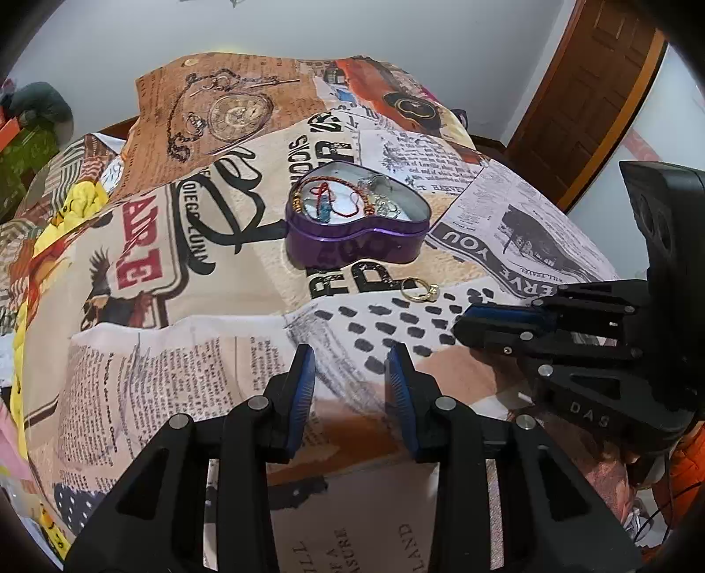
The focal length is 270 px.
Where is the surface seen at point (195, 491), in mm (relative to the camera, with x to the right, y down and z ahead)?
(-43, 57, 48)

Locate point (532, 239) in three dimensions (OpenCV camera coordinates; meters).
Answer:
(0.189, -0.046, 0.238)

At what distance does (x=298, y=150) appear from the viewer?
24.6 cm

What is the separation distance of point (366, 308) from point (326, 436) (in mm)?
76

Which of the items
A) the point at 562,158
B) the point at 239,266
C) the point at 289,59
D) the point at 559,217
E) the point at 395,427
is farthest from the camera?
the point at 562,158

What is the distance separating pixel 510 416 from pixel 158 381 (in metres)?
0.186

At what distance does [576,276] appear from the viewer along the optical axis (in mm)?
206

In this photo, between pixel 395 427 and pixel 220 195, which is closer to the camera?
pixel 395 427

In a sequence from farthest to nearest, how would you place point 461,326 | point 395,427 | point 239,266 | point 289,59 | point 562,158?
point 562,158 > point 289,59 > point 239,266 > point 461,326 > point 395,427

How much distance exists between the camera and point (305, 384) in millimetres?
99

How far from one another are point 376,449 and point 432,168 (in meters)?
0.287

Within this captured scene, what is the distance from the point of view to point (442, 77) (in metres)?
1.237

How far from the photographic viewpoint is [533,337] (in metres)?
0.111

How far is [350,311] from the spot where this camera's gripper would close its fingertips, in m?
0.028

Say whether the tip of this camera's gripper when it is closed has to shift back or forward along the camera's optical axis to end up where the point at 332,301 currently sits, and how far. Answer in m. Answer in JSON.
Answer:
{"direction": "forward", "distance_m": 0.024}

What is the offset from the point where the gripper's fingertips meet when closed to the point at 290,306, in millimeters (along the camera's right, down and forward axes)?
(-37, -21, 30)

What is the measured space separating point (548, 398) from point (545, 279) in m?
0.152

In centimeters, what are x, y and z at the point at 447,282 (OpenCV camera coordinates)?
(6.7, -0.1, 18.6)

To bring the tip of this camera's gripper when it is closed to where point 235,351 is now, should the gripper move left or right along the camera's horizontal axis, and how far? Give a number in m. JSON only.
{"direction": "left", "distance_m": 0.061}

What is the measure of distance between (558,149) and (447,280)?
200.7 centimetres

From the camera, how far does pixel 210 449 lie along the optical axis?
0.062m

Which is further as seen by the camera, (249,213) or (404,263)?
(249,213)

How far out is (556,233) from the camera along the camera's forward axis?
0.841 ft

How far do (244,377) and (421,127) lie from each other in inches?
25.06

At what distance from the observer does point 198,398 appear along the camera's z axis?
11.1 cm

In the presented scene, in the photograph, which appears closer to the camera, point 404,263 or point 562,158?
point 404,263

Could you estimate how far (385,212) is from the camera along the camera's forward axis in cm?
18.8
